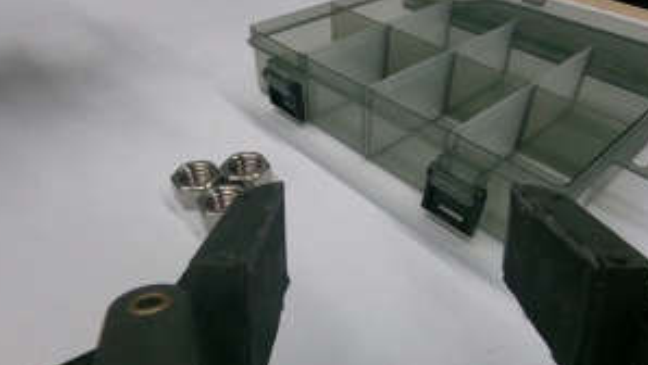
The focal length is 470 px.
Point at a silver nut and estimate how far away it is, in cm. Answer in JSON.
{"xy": [198, 174], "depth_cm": 21.9}
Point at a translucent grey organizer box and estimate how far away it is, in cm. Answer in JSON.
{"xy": [486, 85], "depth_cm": 24.7}
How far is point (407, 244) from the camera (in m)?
0.203
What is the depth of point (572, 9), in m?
0.399
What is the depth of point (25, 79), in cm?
30.4
